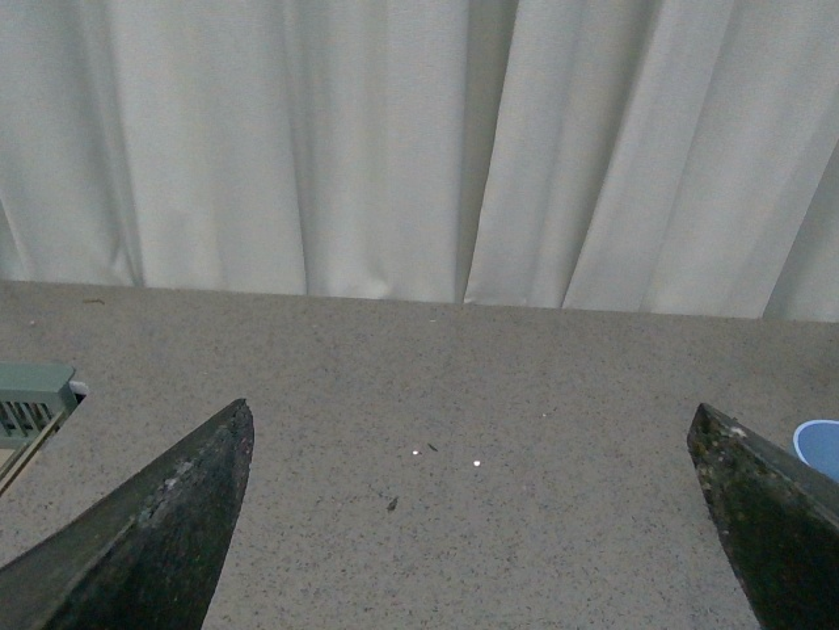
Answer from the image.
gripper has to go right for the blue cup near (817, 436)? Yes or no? yes
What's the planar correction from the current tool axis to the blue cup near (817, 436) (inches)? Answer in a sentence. In the tool frame, pointing the fingers straight at the blue cup near (817, 436) calls for a shift of 10.7in to the right and 7.2in down.
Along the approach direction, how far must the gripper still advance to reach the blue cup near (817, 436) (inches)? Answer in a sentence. To be level with the blue cup near (817, 436), the gripper must still advance 7.8in.
